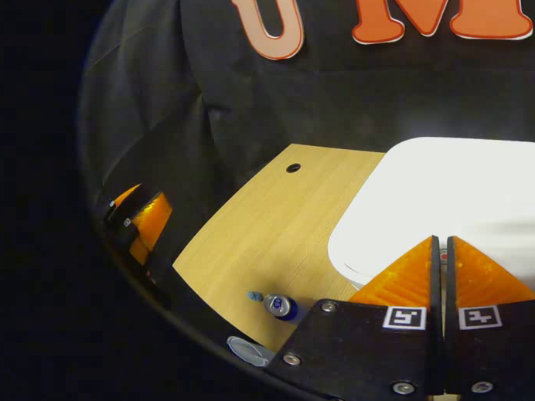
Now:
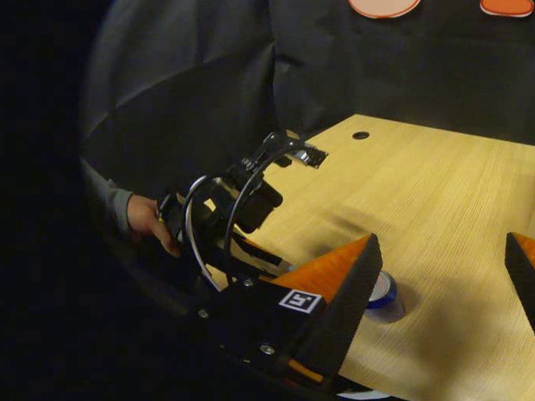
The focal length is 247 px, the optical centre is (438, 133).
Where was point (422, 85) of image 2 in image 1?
[331, 115]
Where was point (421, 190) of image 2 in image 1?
[335, 223]
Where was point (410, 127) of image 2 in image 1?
[334, 153]
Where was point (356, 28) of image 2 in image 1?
[265, 67]
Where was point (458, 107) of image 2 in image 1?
[367, 131]
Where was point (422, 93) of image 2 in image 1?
[334, 121]
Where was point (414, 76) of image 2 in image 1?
[322, 107]
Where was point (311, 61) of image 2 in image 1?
[238, 105]
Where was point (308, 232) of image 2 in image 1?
[257, 267]
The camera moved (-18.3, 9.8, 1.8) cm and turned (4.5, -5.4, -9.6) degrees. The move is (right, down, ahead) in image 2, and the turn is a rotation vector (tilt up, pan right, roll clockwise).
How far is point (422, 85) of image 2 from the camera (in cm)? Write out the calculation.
Match in image 1: (331, 115)
Lens distortion: too large to triangulate
Depth by eye ≈ 65.9 cm
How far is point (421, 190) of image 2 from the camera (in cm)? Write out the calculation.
Match in image 1: (335, 223)
Lens distortion: too large to triangulate
Depth by eye ≈ 45.4 cm
